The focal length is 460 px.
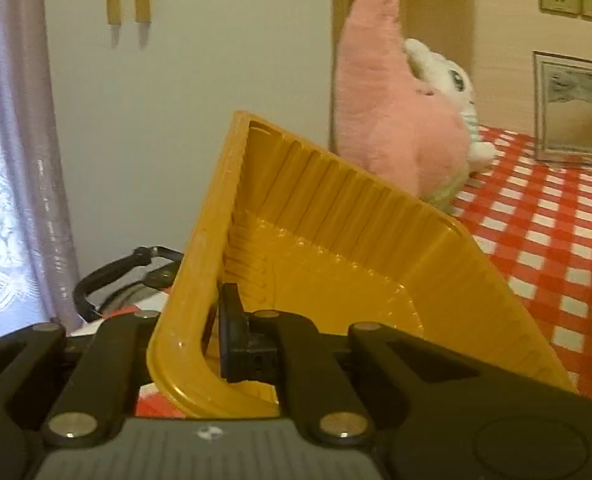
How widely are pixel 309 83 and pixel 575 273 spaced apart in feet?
1.163

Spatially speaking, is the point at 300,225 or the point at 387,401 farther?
the point at 300,225

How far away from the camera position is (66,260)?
3.695 feet

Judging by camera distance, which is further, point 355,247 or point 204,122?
point 204,122

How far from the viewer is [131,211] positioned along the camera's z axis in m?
0.848

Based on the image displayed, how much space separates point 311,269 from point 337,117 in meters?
0.196

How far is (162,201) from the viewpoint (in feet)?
2.515

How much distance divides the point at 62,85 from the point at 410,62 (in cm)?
74.5

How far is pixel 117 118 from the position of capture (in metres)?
0.772

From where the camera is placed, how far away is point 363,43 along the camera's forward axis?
0.410 meters

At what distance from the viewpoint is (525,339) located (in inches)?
8.98

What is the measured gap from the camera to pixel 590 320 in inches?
13.16

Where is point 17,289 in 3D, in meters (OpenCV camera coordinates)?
(-0.736, 0.155, 1.072)

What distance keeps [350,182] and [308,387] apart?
0.872 feet

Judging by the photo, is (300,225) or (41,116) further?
(41,116)

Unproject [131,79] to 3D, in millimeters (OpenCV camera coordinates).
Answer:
(-272, -269, 705)

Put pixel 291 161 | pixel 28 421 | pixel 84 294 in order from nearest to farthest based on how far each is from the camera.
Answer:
pixel 28 421 < pixel 291 161 < pixel 84 294

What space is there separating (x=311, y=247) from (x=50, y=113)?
888 mm

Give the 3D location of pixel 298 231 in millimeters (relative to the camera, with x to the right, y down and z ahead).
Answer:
(2, -7, 345)

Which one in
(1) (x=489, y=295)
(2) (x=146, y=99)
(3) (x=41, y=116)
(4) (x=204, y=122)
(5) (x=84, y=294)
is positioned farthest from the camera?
(3) (x=41, y=116)

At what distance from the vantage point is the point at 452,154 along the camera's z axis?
1.357 ft

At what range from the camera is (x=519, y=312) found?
243mm

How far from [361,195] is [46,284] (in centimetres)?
109.5
